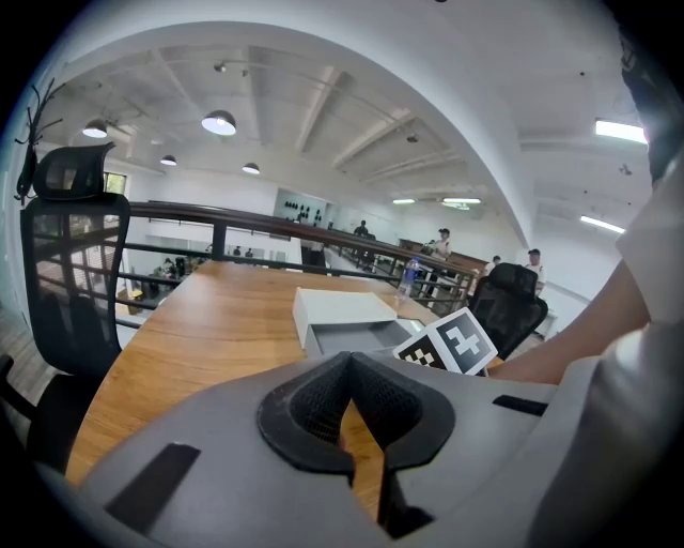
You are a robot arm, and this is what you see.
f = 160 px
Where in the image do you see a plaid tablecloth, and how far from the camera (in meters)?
I don't see the plaid tablecloth anywhere in the frame.
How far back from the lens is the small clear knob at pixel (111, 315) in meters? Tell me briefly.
I can't spot any small clear knob.
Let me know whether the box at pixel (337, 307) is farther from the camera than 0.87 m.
No.
